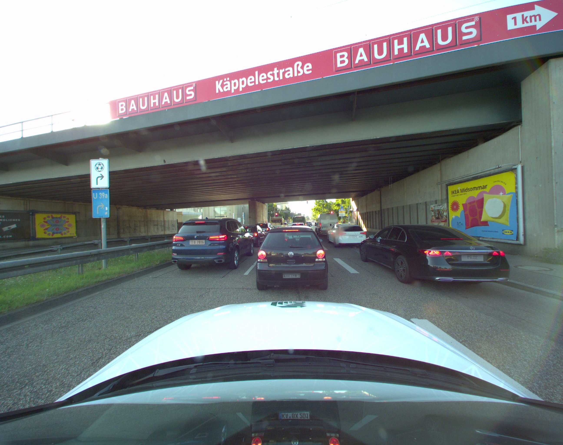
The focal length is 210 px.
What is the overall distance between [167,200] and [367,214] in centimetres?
2637

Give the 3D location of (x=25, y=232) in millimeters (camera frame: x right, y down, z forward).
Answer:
(-24921, 1077, 20157)

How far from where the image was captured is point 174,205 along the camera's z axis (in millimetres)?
35856

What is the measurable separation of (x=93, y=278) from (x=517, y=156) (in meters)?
13.8

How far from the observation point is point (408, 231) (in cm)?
550

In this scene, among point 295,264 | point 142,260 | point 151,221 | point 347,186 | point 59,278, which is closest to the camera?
point 295,264

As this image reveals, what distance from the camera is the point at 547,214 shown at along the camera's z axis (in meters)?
6.60

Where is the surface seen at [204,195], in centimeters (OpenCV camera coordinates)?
(-945, -298, 2475)

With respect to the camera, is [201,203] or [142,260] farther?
[201,203]

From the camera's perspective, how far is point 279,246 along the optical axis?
444cm

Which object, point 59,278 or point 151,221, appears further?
point 151,221

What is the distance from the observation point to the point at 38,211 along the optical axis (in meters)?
21.3

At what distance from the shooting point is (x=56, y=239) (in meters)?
22.7

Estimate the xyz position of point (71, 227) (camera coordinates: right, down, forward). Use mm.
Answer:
(-24496, 671, 24083)

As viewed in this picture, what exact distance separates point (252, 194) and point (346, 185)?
11.3 metres

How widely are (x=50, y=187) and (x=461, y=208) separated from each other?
28532mm

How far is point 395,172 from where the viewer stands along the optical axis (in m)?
16.5

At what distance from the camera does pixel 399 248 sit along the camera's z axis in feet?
17.9

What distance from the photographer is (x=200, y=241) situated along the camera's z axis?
6.45 metres

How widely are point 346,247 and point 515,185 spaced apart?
7452mm

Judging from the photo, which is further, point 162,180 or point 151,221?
point 151,221

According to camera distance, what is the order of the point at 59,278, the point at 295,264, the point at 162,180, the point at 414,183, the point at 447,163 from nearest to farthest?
1. the point at 295,264
2. the point at 59,278
3. the point at 447,163
4. the point at 414,183
5. the point at 162,180

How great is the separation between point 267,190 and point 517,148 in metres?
18.2
